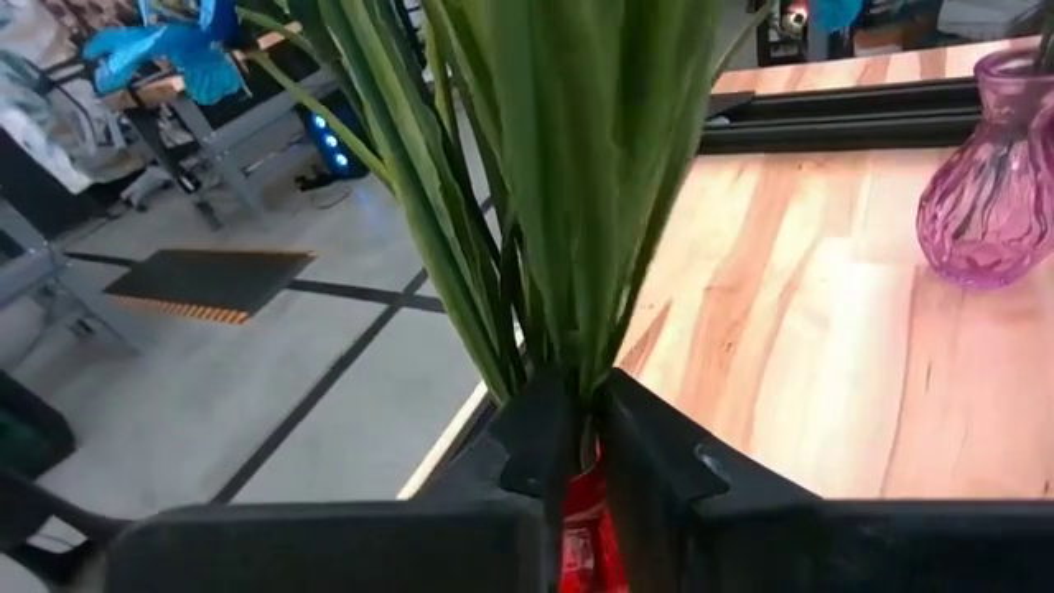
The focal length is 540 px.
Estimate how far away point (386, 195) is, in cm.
284.2
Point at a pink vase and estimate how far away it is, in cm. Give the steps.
Location: (988, 173)
Edges: (984, 58), (984, 287)
Size in pixels = 287 - 58 = 229 px
Actual size ≈ 11.3 cm
Distance from the camera = focal length · actual size / size in pixels = 540 · 11.3 / 229 = 26.6 cm
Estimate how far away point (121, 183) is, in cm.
401.8
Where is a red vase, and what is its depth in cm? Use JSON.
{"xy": [580, 527], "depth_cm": 10.5}
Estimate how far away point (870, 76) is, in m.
0.489
